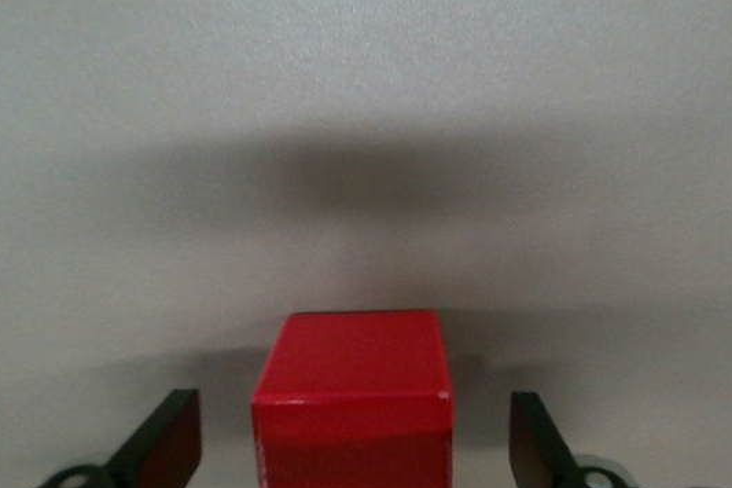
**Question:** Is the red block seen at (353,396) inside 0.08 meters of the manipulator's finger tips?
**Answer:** Yes

